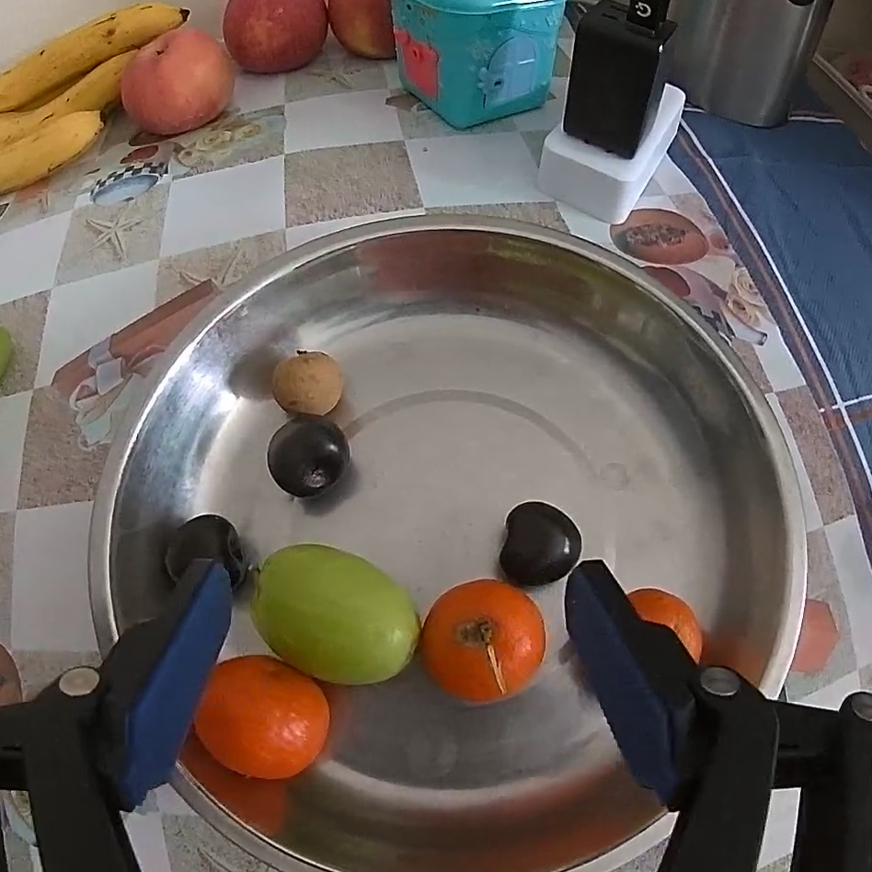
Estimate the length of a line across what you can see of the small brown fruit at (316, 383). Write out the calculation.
Real size ≈ 2.6 cm
Edges: (272, 383), (342, 383)
Size in pixels = 342 - 272 = 70 px
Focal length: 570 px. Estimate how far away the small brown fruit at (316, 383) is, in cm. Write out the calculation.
Depth = focal length * real size / size in pixels = 570 * 2.6 / 70 = 21.2 cm
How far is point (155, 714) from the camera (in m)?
0.071
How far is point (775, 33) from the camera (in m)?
0.234
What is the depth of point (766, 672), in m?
0.129
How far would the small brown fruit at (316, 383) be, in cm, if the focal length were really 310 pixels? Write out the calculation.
Depth = focal length * real size / size in pixels = 310 * 2.6 / 70 = 11.5 cm
